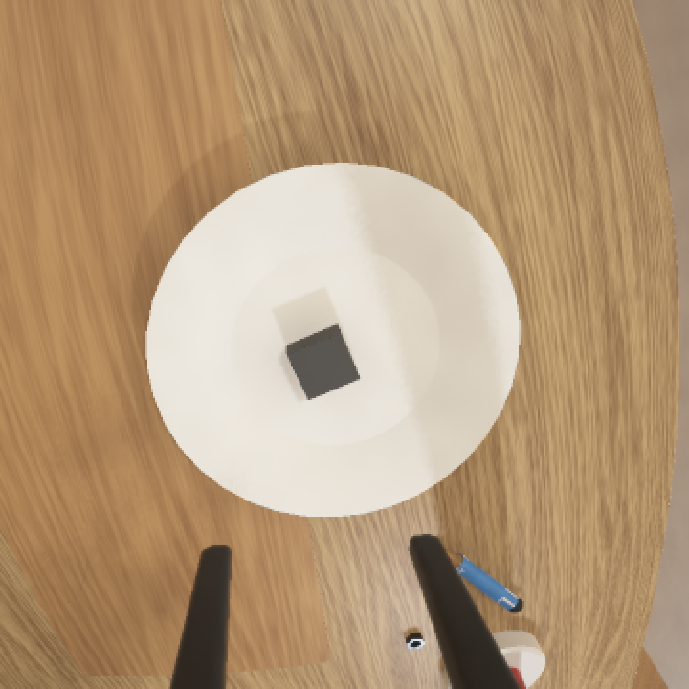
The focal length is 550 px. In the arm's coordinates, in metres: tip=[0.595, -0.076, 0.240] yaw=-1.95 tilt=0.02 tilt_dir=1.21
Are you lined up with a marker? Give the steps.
Marker: pixel (487, 582)
Spot straight below the gripper: (290, 304)
Gap right in the picture ~ 0.138 m
Gap up in the picture ~ -0.206 m
Picture right, in the arm's axes = (cos(yaw), sin(yaw)) = (cos(-1.95), sin(-1.95)) = (-0.370, -0.929)
Picture up, in the arm's axes = (-sin(yaw), cos(yaw)) = (0.929, -0.370)
Move = gap right * picture right + gap up * picture up = 0.138 * (-0.370, -0.929) + (-0.206) * (0.929, -0.370) = (-0.242, -0.052) m
New position = tip + move = (0.595, -0.076) + (-0.242, -0.052) = (0.353, -0.128) m
Distance to move = sqrt((-0.242)**2 + (-0.052)**2) = 0.248 m
Lined up (within 0.02 m)? 0.248 >= 0.02, so no
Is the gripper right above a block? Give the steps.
Block: pixel (322, 362)
Spot straight below the gripper: (290, 304)
Gap right in the picture ~ 0.015 m
Gap up in the picture ~ -0.027 m
Picture right, in the arm's axes = (cos(yaw), sin(yaw)) = (cos(-1.95), sin(-1.95)) = (-0.370, -0.929)
Picture up, in the arm's axes = (-sin(yaw), cos(yaw)) = (0.929, -0.370)
Move = gap right * picture right + gap up * picture up = 0.015 * (-0.370, -0.929) + (-0.027) * (0.929, -0.370) = (-0.031, -0.004) m
New position = tip + move = (0.595, -0.076) + (-0.031, -0.004) = (0.564, -0.080) m
Distance to move = sqrt((-0.031)**2 + (-0.004)**2) = 0.031 m
Lined up (within 0.02 m)? 0.031 >= 0.02, so no
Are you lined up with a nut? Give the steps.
Nut: pixel (414, 640)
Spot straight below the gripper: (290, 304)
Gap right in the picture ~ 0.092 m
Gap up in the picture ~ -0.269 m
Picture right, in the arm's axes = (cos(yaw), sin(yaw)) = (cos(-1.95), sin(-1.95)) = (-0.370, -0.929)
Picture up, in the arm's axes = (-sin(yaw), cos(yaw)) = (0.929, -0.370)
Move = gap right * picture right + gap up * picture up = 0.092 * (-0.370, -0.929) + (-0.269) * (0.929, -0.370) = (-0.284, 0.014) m
New position = tip + move = (0.595, -0.076) + (-0.284, 0.014) = (0.311, -0.062) m
Distance to move = sqrt((-0.284)**2 + 0.014**2) = 0.284 m
Lined up (within 0.02 m)? 0.284 >= 0.02, so no
